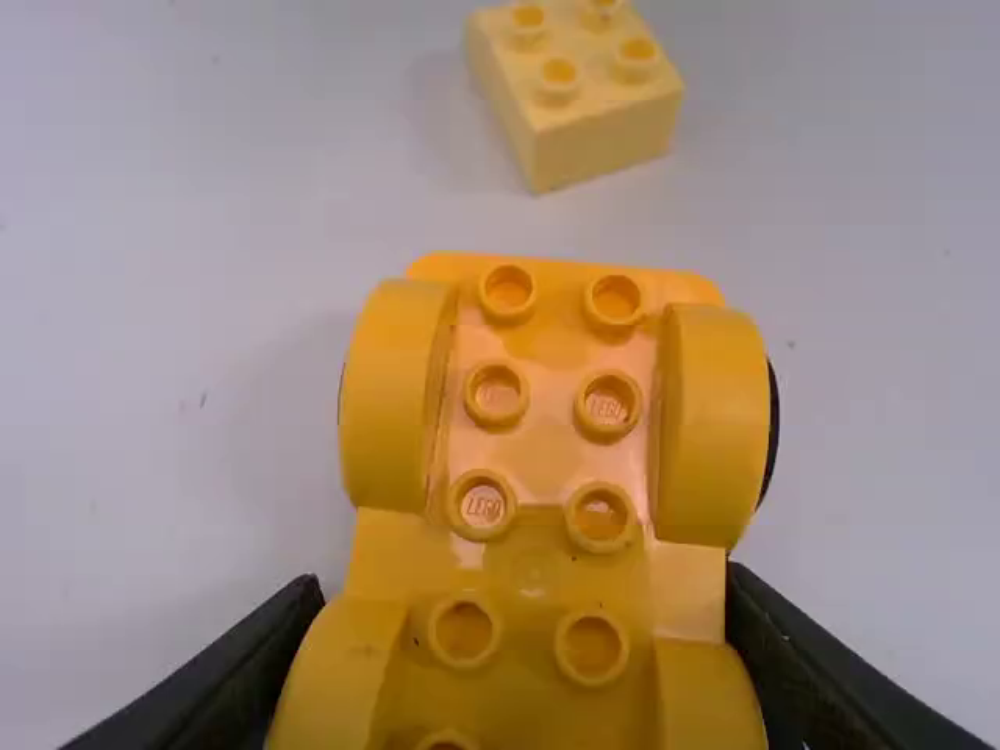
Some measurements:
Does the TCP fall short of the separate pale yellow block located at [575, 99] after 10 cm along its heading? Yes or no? No
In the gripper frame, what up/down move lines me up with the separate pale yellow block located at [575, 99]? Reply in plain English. The gripper should go 7.0 cm up.
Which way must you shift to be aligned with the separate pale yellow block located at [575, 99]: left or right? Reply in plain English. Should be right.
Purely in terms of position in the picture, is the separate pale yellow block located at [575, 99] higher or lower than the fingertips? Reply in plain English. In the picture, the separate pale yellow block located at [575, 99] appears higher than the fingertips.
